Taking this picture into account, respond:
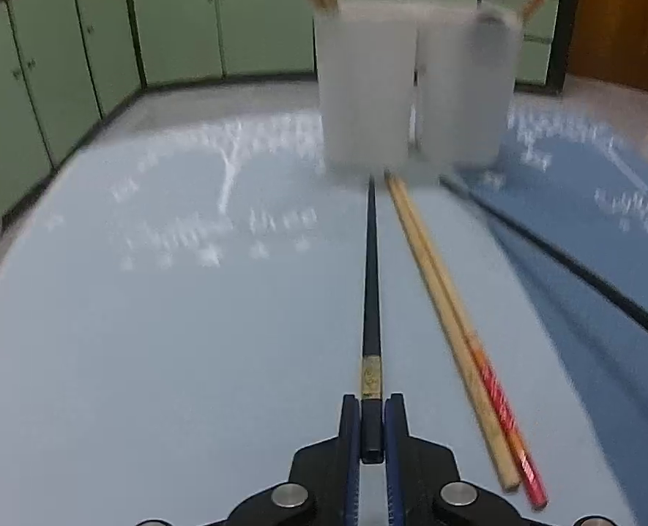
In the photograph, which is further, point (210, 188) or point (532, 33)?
point (532, 33)

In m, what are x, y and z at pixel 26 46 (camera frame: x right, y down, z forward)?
(-1.082, -0.783, 1.210)

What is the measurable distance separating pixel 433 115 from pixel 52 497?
0.338 m

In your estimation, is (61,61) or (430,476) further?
(61,61)

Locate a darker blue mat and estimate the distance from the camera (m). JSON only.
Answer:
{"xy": [627, 233], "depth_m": 0.270}

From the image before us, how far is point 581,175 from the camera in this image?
0.330 m

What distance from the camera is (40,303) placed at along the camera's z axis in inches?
9.84

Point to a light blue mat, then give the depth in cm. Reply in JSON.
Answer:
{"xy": [115, 343], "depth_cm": 22.2}

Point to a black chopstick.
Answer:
[373, 292]

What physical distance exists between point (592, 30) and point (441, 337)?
280.1cm

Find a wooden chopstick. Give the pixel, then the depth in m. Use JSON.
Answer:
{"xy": [441, 299], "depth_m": 0.227}

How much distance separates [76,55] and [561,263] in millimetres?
1960

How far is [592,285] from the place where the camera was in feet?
0.699

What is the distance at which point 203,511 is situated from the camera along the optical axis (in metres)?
0.154

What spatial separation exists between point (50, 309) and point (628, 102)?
8.893 feet

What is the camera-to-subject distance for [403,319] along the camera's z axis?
0.224 m

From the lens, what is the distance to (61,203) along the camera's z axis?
341mm

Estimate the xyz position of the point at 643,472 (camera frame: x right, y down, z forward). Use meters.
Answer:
(0.138, 0.091, 0.144)

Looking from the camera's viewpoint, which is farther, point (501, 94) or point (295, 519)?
point (501, 94)

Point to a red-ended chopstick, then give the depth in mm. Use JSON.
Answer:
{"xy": [507, 423], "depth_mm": 170}

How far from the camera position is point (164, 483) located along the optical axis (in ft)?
0.536

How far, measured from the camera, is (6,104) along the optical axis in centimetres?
118.2
